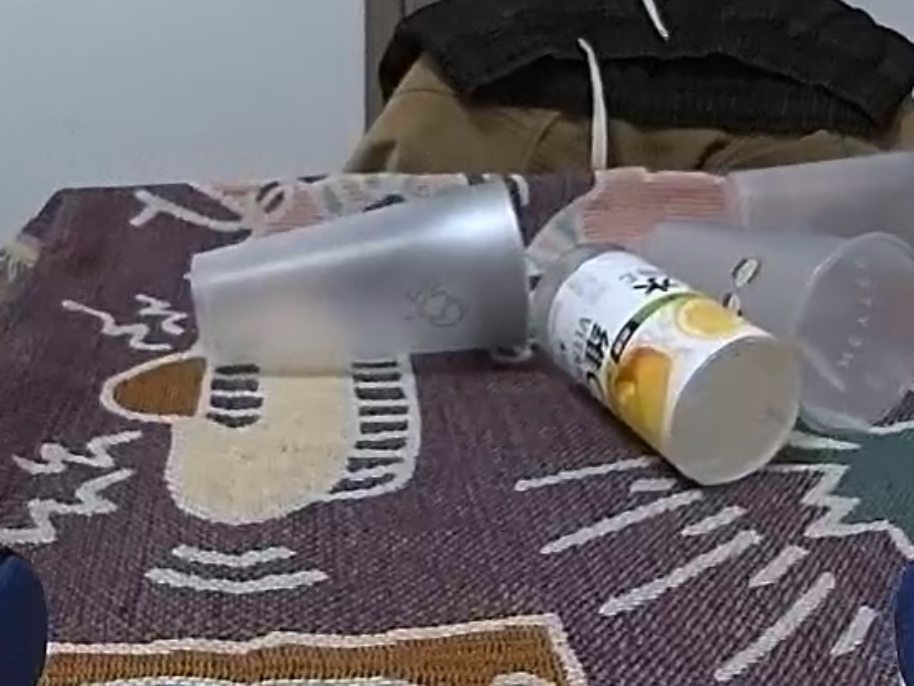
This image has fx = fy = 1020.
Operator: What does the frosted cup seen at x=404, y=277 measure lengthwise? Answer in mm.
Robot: Roughly 153 mm at its longest.
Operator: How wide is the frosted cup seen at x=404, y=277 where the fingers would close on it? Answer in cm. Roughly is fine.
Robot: 7 cm or so.
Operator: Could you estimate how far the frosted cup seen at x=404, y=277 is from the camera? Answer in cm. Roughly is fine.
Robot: Around 46 cm.
